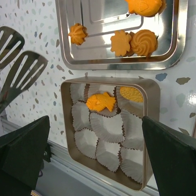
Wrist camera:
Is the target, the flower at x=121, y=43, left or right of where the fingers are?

right

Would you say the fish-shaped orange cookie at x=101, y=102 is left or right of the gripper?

right

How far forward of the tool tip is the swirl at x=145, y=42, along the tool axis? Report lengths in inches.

roughly 5.6 in

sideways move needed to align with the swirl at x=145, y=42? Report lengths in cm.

7.4 cm right

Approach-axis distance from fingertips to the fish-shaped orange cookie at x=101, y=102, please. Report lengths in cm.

roughly 11.5 cm

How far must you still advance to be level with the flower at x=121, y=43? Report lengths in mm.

roughly 161 mm

